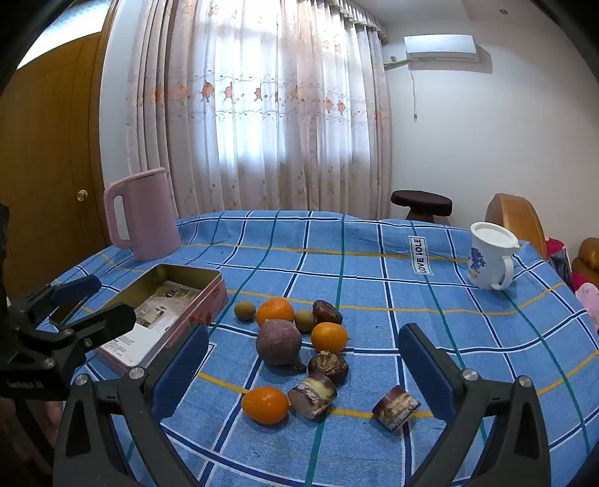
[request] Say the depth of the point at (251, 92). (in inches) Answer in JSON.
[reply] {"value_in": 43.2}
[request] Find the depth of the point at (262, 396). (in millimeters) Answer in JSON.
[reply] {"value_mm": 163}
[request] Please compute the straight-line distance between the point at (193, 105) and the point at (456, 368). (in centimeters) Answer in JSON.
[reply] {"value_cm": 135.6}
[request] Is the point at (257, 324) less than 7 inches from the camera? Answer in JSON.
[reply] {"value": false}
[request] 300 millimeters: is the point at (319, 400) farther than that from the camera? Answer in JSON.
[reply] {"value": false}
